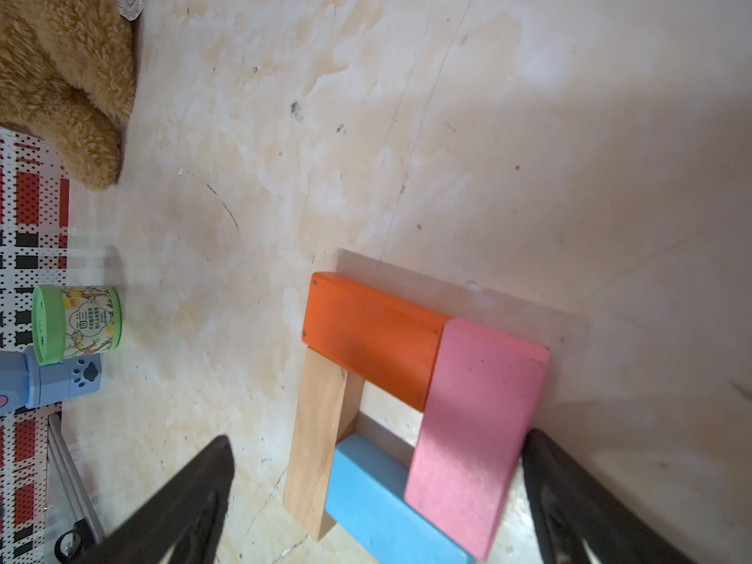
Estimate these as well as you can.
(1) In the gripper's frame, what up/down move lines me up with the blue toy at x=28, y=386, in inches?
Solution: 5.5 in down
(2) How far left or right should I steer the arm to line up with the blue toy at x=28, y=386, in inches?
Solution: 13.3 in left
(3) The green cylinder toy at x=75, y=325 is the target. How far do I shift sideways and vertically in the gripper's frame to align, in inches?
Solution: 10.4 in left, 2.9 in down
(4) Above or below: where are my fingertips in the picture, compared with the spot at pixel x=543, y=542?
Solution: Above
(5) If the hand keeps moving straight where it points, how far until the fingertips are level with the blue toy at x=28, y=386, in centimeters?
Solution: Approximately 16.7 cm
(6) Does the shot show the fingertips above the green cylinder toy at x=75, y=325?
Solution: No
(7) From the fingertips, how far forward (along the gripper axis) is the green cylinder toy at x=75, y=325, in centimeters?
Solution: Approximately 16.9 cm
